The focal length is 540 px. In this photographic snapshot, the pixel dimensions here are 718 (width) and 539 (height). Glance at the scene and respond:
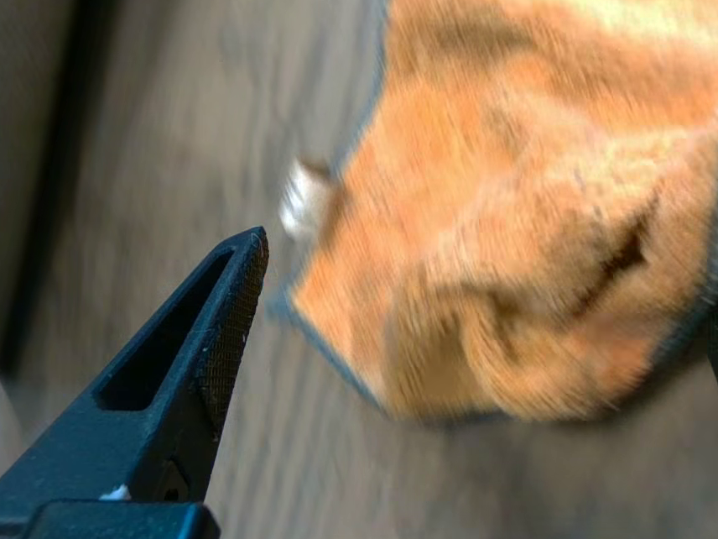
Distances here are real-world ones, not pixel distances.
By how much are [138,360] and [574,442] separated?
0.124 m

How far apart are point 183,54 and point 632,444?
267 millimetres

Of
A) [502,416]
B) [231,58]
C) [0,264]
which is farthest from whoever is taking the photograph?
[0,264]

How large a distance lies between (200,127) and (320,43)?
0.289 ft

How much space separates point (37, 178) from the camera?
14.23 inches

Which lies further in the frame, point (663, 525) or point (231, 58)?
point (231, 58)

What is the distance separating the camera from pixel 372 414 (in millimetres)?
211

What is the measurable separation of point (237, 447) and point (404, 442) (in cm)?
10.7

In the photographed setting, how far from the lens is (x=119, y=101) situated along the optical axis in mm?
328

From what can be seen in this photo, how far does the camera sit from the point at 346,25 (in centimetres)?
21.0

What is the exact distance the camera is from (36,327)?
42.1cm

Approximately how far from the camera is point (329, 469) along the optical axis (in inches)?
9.07

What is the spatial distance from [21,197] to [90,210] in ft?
0.129

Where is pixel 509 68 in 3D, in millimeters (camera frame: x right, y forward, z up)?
(39, 137, 52)

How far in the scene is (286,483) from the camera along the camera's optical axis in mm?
250

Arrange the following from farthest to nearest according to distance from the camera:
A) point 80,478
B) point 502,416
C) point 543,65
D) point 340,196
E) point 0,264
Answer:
point 0,264, point 340,196, point 502,416, point 543,65, point 80,478

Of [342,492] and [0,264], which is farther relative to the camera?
[0,264]

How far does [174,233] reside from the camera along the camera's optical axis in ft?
0.979

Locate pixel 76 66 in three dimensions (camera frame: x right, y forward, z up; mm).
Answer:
(-174, 361, 126)

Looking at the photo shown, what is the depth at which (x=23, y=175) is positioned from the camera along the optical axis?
34.7cm

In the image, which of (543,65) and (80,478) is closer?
(80,478)

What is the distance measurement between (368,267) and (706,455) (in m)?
0.120

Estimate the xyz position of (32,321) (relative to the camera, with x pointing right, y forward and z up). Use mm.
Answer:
(-235, 425, -38)
